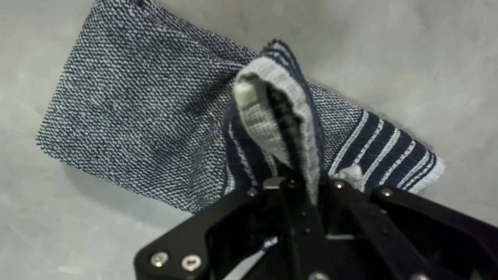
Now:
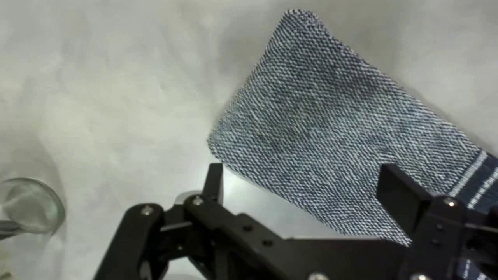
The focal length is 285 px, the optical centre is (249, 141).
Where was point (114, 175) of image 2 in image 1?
[11, 213]
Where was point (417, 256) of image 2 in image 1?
on the gripper
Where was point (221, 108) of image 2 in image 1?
hidden
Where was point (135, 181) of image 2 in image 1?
[37, 214]
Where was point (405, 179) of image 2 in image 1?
on the gripper
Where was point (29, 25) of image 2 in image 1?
out of view
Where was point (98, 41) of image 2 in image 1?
out of view
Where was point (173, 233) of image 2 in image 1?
on the gripper
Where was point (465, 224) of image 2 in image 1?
on the gripper
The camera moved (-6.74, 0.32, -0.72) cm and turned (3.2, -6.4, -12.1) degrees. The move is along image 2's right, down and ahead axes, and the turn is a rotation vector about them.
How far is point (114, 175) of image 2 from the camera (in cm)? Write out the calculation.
Match in image 1: (11, 213)
Lens distortion: small
Without the rotation = (11, 213) rotated by (-3.2, 6.4, 12.1) degrees = (48, 178)
Disparity in x = 48 - 114 = -66 px
Pixels from centre = 48 - 249 = -201 px
Depth = (focal length * move right - pixels from centre * move ahead) / disparity = (285 * (-6.74) - (-201) * (-0.72)) / (-66) = (-1920.9 - 144.72) / (-66) = -2065.62 / (-66) = 31.3 cm
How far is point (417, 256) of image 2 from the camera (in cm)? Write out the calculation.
Match in image 1: it moves with the camera, so can't triangulate
Estimated depth ~ 7.8 cm
